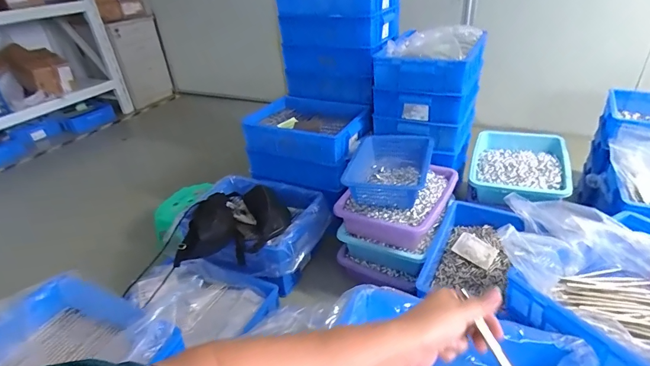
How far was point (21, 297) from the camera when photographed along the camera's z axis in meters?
0.84

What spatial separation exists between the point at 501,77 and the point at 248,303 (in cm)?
190.7

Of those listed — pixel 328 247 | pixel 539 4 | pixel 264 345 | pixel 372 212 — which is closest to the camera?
pixel 264 345

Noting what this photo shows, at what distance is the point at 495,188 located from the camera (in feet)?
3.87

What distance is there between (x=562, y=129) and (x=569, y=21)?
1.769 feet

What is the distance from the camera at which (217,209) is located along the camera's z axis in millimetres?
1178

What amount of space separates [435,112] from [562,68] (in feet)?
3.91

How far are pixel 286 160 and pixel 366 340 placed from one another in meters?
0.99

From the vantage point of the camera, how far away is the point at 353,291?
74.6cm

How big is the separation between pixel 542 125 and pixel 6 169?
10.123ft

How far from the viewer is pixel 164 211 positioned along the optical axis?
4.584ft

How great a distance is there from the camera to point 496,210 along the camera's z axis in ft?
3.76

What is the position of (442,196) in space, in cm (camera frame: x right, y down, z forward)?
(35.1, 4.0, 108.4)

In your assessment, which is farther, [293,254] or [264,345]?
[293,254]

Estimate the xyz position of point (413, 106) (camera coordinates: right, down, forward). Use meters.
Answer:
(0.294, -0.252, 1.205)

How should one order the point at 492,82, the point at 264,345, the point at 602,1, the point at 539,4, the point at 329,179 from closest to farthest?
1. the point at 264,345
2. the point at 329,179
3. the point at 602,1
4. the point at 539,4
5. the point at 492,82

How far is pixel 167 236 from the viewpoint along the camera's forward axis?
1.19m

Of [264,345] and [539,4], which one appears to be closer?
[264,345]

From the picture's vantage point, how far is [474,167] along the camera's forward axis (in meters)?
1.26

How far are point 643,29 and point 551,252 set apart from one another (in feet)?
4.97

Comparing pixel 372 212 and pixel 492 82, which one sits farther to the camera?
pixel 492 82

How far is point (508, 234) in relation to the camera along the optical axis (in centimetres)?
71.3

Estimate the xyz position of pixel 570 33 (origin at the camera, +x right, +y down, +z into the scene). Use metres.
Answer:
(1.229, -0.747, 1.816)
